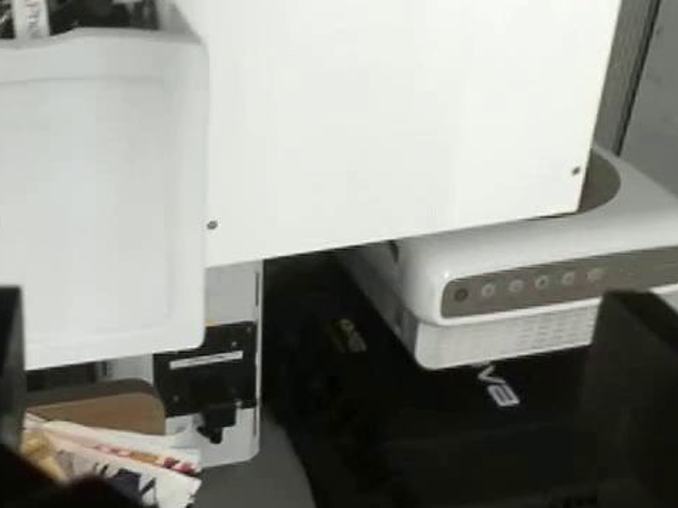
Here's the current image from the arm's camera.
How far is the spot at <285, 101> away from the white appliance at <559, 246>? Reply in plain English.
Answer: I get 64 cm.
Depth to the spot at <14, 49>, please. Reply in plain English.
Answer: Approximately 47 cm.
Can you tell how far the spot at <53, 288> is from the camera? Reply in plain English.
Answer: The spot at <53, 288> sits about 53 cm away.
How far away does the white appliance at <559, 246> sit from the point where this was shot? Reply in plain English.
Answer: Looks like 131 cm.
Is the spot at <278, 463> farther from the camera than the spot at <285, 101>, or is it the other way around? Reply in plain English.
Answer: That's the spot at <278, 463>.
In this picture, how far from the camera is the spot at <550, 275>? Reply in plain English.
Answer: The depth is 132 cm.
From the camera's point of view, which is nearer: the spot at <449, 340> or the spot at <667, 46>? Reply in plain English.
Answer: The closer one is the spot at <449, 340>.
